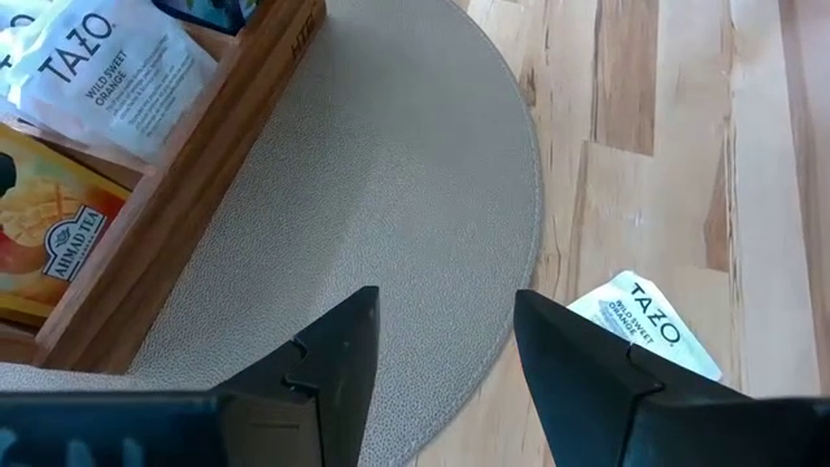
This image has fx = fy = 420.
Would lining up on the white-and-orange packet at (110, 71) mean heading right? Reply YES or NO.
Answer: NO
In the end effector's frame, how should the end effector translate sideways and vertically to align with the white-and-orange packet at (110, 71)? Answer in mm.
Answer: It's 140mm left and 61mm up.
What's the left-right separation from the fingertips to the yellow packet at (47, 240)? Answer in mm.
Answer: I'd say 162mm left.
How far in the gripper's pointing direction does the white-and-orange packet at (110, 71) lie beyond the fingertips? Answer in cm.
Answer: Around 9.2cm to go.
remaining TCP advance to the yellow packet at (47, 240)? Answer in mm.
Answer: Estimated 63mm.
